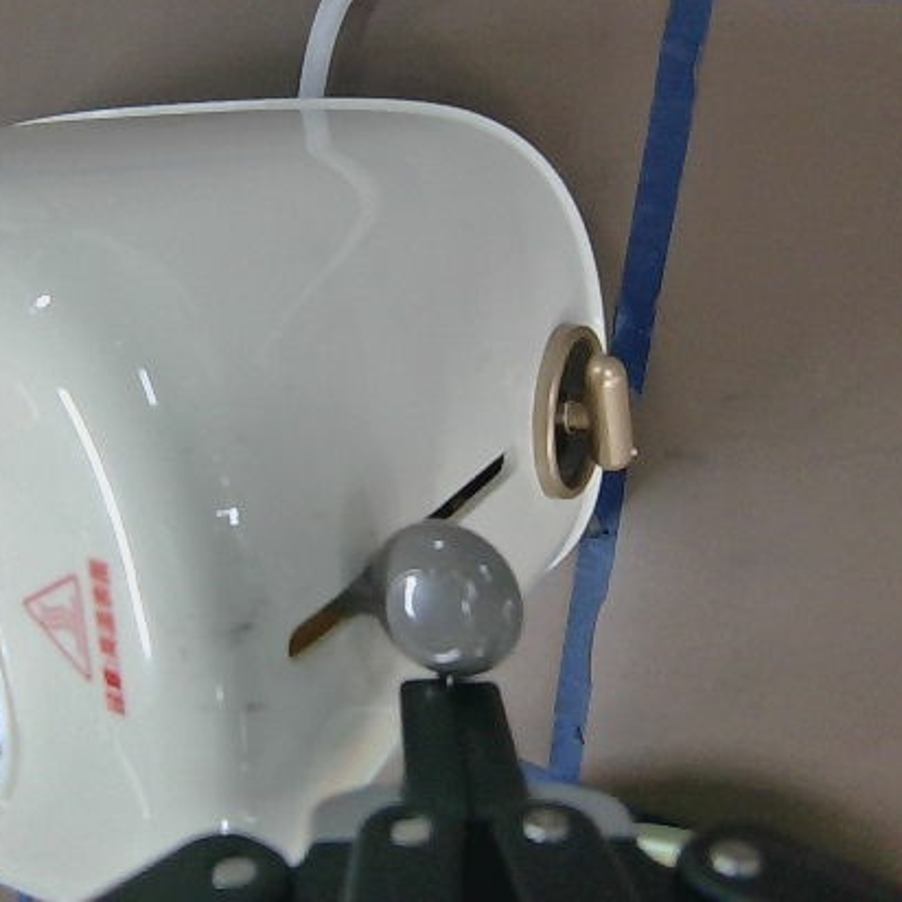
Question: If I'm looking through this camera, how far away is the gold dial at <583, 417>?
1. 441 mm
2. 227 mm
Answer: 2

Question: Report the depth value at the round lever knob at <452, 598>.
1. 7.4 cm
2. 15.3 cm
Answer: 2

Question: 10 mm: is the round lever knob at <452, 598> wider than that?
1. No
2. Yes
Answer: 2

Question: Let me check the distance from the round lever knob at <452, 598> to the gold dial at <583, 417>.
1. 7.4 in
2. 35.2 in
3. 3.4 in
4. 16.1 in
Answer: 3

